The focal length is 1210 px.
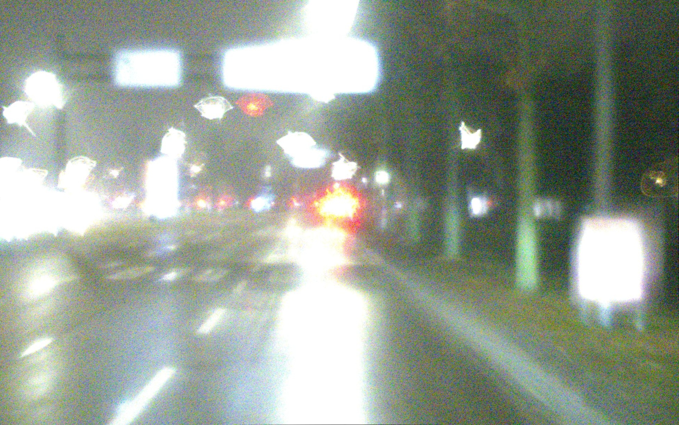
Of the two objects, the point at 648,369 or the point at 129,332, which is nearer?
the point at 648,369

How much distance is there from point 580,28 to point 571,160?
38.9 m

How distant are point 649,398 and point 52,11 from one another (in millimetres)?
36349

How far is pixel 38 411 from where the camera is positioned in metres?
8.61

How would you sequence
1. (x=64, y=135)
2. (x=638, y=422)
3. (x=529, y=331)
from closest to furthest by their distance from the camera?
(x=638, y=422) < (x=529, y=331) < (x=64, y=135)

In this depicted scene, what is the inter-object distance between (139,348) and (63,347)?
31286mm

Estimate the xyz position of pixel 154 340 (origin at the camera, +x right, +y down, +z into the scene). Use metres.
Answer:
(-6.48, 4.66, 42.93)

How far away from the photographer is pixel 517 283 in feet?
69.6

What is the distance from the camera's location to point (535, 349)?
11.5 m

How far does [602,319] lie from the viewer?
1488 cm

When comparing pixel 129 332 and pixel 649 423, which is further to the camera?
pixel 129 332

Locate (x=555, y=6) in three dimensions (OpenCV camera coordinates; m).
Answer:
(3.20, -2.93, 17.73)

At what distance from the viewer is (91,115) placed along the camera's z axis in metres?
42.4

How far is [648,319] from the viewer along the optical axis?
14951 millimetres

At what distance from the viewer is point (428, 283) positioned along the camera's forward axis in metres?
21.1

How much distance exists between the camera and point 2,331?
1392cm

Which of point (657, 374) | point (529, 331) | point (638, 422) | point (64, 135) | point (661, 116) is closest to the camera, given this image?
point (638, 422)

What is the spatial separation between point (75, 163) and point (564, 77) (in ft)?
90.9

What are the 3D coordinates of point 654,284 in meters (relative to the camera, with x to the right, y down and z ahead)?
(3.47, 0.83, 13.26)

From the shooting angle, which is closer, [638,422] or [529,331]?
[638,422]

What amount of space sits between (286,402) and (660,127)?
53.6 feet

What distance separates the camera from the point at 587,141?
183 feet

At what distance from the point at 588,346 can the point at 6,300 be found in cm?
905
